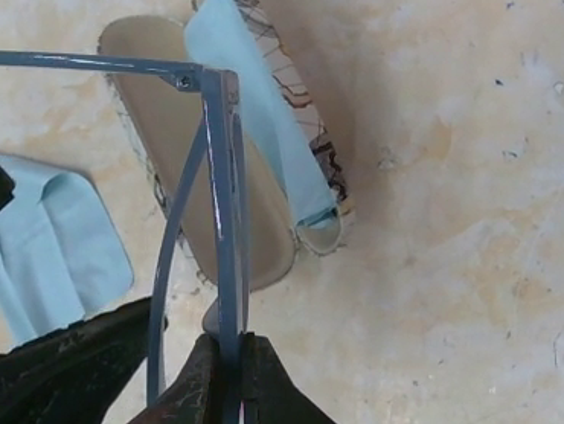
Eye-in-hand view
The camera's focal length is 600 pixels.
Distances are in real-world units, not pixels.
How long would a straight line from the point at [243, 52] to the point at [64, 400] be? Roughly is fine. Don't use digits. Nine inches.
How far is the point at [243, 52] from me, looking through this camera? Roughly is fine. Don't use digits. Twelve inches.
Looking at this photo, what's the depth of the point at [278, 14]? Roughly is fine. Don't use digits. Thirteen inches.
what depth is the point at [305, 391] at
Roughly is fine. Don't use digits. Twelve inches.
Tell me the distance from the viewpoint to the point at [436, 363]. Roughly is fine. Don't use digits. Twelve inches.
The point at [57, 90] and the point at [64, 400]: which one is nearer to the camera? The point at [64, 400].
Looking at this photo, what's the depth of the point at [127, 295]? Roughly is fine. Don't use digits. Fourteen inches.
